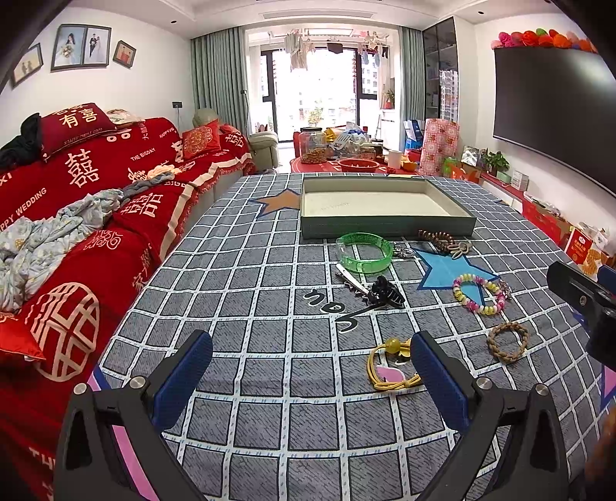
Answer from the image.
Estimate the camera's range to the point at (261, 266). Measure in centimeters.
29.4 cm

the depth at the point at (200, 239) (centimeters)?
36.3 cm

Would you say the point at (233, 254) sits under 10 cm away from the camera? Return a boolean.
false

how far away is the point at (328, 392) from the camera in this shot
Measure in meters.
0.160 m

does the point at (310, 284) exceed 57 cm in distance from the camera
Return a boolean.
false

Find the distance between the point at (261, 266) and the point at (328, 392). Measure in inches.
7.1 in

